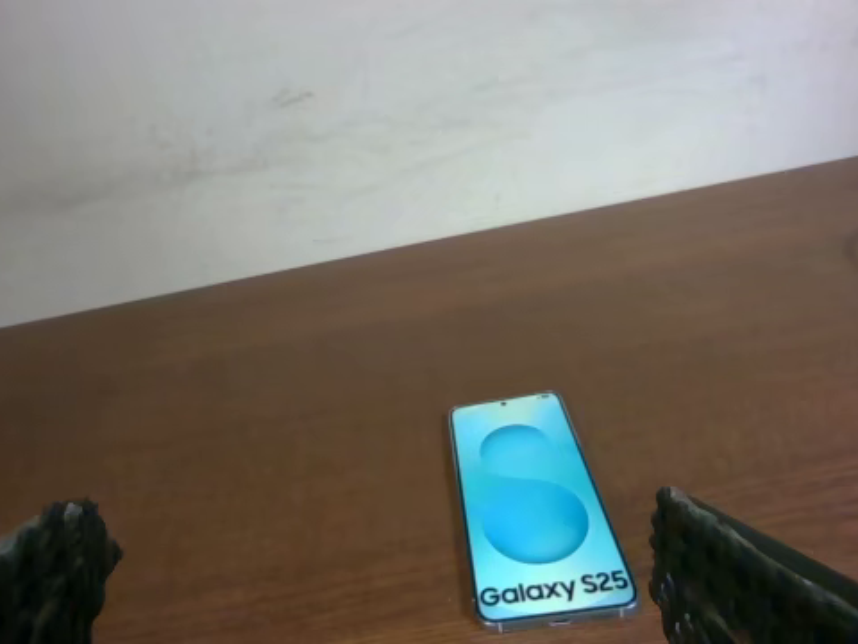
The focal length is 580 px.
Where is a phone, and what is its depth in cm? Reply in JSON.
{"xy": [553, 580], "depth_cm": 25.7}
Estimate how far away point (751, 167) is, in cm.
60.5
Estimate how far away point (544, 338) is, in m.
0.43
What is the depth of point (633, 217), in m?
0.58
